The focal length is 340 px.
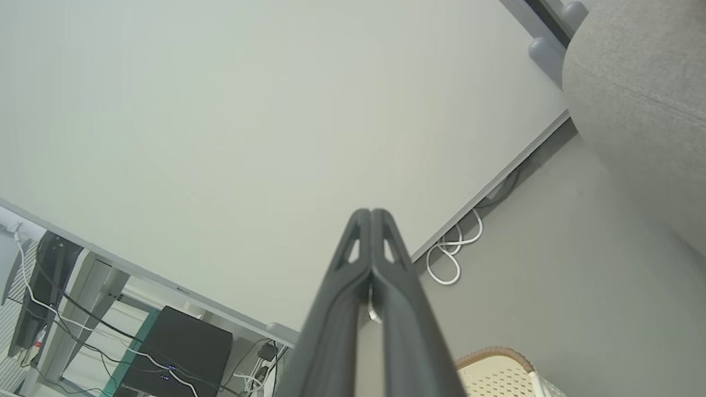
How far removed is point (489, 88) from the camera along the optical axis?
2.131 ft

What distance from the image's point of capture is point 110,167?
0.729m

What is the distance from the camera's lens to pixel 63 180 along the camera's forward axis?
0.744 m

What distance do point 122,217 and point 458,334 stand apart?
802 millimetres

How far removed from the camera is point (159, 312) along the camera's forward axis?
202.1 cm

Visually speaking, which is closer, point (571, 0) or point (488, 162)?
point (571, 0)

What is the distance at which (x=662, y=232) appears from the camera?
1.545 feet

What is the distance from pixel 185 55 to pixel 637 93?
667 millimetres

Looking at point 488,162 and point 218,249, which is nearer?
point 488,162

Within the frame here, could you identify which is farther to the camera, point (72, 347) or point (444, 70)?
point (72, 347)

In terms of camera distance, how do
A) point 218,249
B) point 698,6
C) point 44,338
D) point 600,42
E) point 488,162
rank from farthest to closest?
1. point 44,338
2. point 218,249
3. point 488,162
4. point 600,42
5. point 698,6

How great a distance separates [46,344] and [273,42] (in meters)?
1.248

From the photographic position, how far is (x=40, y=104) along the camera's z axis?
659mm

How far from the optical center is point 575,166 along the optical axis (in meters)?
0.676

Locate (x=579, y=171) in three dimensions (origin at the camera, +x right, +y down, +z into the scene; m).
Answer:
(0.466, -0.056, 0.660)

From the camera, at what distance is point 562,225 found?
62.9cm

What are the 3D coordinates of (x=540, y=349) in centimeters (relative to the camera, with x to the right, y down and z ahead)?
(31.5, 25.5, 53.8)

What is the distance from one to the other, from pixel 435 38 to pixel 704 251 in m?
0.503

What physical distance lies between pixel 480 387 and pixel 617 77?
1.474ft

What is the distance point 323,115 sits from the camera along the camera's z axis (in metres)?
0.675

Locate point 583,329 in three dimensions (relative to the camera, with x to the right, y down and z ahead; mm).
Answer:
(363, 207, 497)

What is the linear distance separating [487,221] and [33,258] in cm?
118.7

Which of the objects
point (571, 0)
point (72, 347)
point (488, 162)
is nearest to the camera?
point (571, 0)
